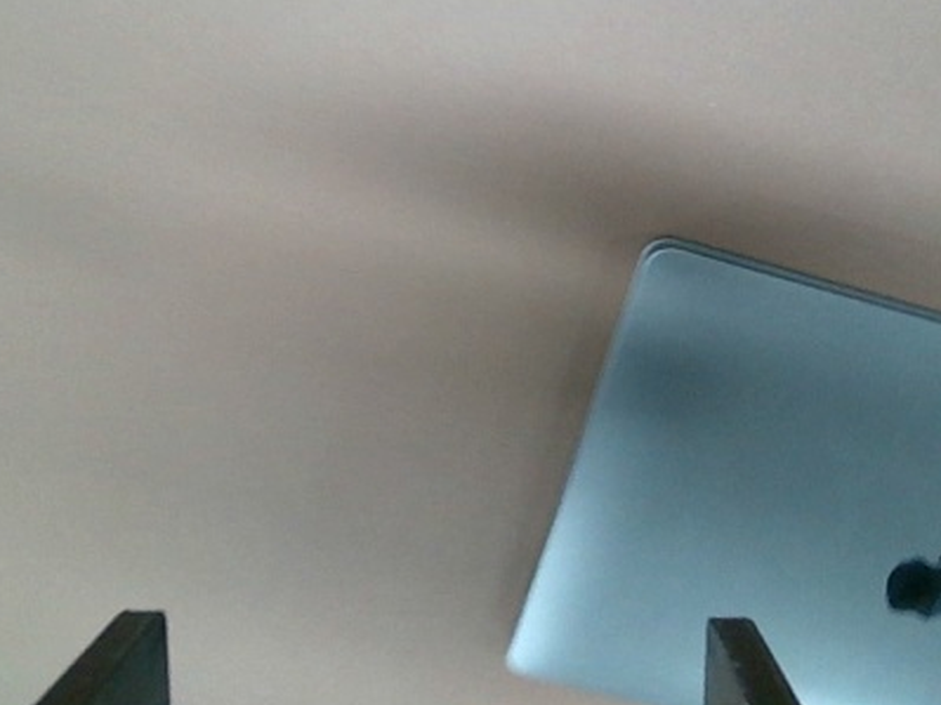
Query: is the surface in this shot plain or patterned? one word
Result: Plain
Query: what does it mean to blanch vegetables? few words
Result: boil briefly, then chill in ice water
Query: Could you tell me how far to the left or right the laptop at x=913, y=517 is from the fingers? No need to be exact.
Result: About 180 mm right.
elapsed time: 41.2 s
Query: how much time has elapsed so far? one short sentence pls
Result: 41.2 s have elapsed.
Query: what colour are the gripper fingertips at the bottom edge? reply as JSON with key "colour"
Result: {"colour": "black"}
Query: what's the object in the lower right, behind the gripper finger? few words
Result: a closed laptop
